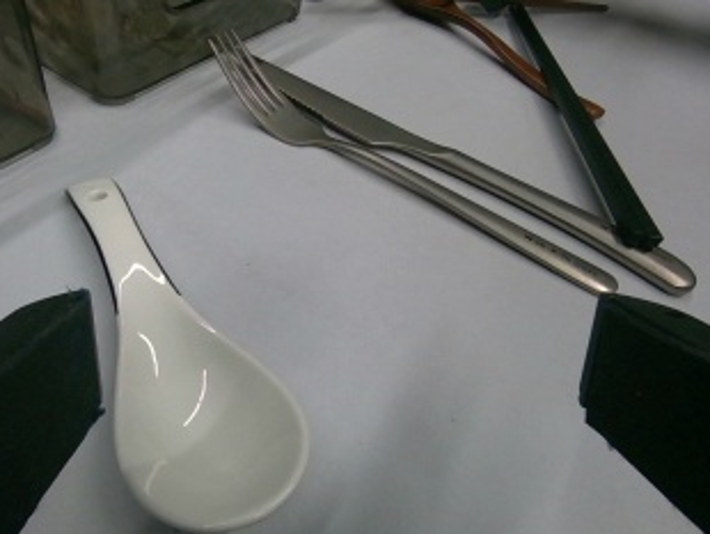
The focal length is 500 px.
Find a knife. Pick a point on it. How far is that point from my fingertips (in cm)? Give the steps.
Where the fingertips would meet: at (338, 308), depth ≈ 11.4 cm
Knife: at (658, 267), depth ≈ 19.2 cm
Forward = object depth − fingertip depth = 19.2 − 11.4 = 7.8 cm
Right of the fingertips ≈ 13.2 cm
Down from the fingertips ≈ -1.1 cm
Straight-line distance = √(forward² + right² + down²) = √(7.8² + 13.2² + (-1.1)²) = 15.4 cm
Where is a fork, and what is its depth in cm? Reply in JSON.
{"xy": [287, 122], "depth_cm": 22.2}
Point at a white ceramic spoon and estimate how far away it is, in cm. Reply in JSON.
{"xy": [209, 422], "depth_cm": 12.3}
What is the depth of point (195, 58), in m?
0.242
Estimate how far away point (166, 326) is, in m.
0.138
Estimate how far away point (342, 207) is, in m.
0.196
